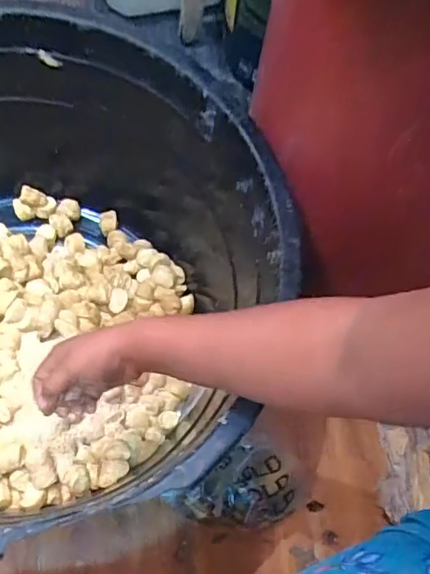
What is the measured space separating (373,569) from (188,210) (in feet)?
2.334

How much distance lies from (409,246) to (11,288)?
1.625 ft

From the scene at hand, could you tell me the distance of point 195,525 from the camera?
709 mm

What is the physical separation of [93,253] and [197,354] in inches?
17.56

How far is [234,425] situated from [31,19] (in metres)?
0.586

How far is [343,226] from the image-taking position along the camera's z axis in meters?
0.677

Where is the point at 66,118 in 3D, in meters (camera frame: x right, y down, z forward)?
(-0.238, -0.241, 0.878)

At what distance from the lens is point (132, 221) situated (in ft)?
3.031

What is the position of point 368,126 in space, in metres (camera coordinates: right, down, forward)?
(0.129, -0.127, 0.557)

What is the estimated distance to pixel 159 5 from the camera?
3.779ft

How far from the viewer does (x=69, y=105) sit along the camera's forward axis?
0.852 m

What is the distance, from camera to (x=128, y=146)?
3.082ft

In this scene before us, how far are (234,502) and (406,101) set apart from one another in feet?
1.522

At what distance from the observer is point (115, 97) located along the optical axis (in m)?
0.829

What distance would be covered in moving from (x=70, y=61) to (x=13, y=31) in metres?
0.078

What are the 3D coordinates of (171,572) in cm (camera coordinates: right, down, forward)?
(-6.0, 40.9, 67.0)

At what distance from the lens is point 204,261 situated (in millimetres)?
879

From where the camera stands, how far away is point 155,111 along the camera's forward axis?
85.3cm
